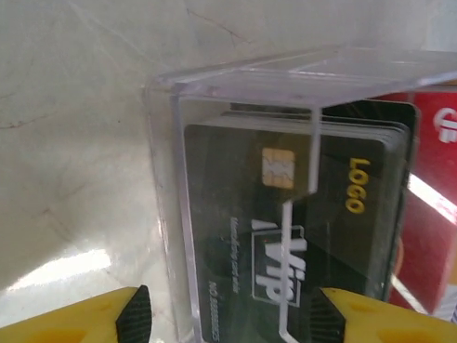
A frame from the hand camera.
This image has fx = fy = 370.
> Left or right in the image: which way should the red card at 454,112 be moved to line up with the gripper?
Left
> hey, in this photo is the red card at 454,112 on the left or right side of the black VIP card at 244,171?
Right
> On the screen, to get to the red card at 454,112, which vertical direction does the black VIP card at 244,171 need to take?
Up
